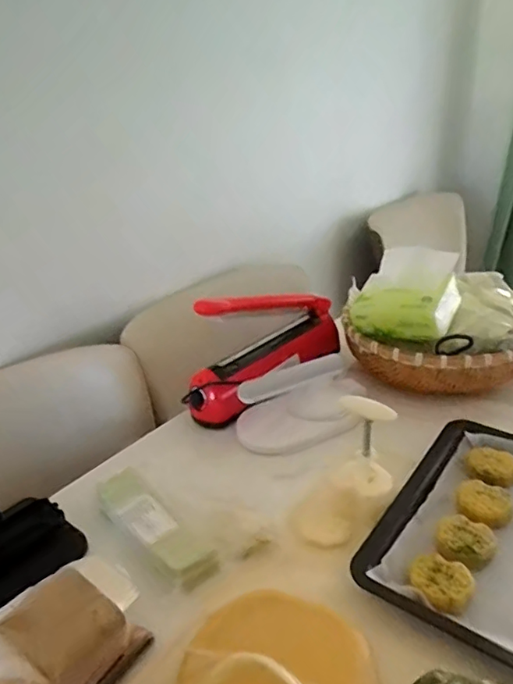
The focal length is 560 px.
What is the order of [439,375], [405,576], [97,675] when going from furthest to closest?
1. [439,375]
2. [405,576]
3. [97,675]

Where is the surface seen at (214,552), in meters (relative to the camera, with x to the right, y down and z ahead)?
(-0.044, 0.219, 0.578)

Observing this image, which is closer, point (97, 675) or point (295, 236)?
point (97, 675)

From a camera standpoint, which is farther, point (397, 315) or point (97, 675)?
point (397, 315)

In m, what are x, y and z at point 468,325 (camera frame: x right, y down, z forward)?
(0.304, -0.024, 0.795)

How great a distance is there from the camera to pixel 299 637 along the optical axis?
49.3 cm

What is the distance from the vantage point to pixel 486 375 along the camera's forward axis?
0.795m

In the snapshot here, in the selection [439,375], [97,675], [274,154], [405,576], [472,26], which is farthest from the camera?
[472,26]

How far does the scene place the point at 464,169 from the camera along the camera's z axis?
185.0 centimetres

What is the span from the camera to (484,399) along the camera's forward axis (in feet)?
2.760

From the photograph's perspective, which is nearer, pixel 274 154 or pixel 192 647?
pixel 192 647

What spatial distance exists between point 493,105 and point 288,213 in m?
0.757

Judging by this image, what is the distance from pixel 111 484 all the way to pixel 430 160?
1505 millimetres

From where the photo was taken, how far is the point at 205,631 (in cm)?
49.1

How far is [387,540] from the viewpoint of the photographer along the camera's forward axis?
585mm

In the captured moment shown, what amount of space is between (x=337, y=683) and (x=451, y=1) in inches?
62.85

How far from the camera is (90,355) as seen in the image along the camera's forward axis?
85.9 centimetres

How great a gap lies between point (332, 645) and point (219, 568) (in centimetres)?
14.1

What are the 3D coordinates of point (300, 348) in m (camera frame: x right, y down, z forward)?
(0.072, 0.011, 0.914)

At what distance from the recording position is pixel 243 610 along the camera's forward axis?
1.622 ft

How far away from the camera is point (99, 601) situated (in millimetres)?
458

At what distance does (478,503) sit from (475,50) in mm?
1556

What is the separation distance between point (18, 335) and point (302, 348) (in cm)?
49.0
